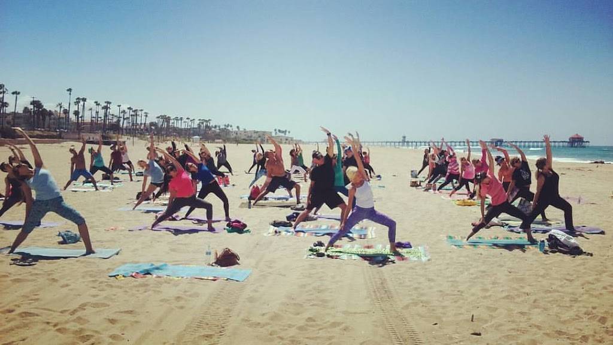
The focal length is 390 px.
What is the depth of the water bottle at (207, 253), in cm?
656.6
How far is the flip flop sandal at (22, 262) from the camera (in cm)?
599.6
